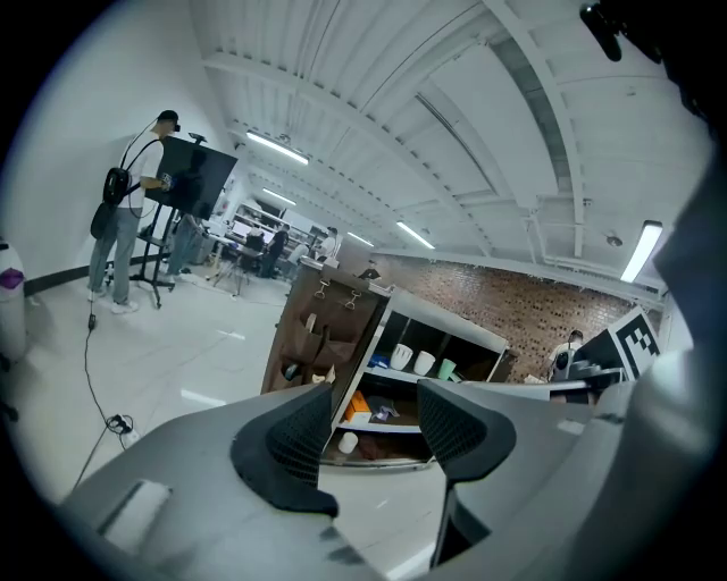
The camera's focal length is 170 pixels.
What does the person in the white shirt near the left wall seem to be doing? They seem to be standing at a large dark screen on a stand, using or adjusting something there.
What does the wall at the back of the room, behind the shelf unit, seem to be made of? It seems to be made of brick.
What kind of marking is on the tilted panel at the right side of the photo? It has a blocky black and white square pattern, like a printed marker code.
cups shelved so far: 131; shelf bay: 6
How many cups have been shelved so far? 131 cups
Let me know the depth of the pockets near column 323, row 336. Around 0.52 m.
